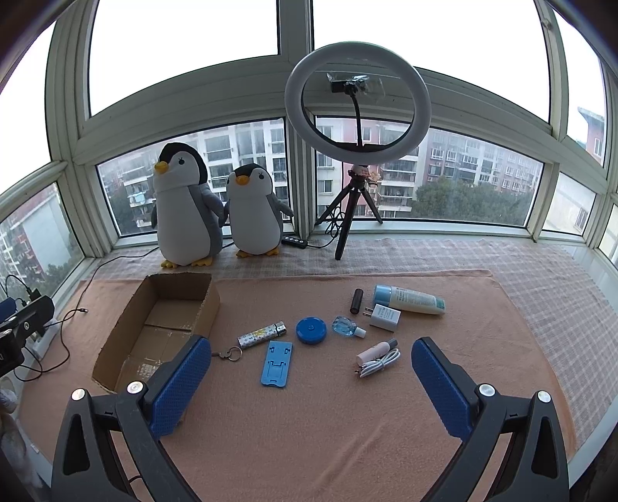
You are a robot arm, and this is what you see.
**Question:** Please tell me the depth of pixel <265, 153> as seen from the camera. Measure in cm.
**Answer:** 54.0cm

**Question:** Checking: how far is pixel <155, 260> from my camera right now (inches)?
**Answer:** 22.9in

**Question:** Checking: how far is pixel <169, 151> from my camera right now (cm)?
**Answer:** 43.1cm

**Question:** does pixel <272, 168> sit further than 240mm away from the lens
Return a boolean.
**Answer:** true

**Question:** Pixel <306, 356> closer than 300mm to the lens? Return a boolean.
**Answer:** false

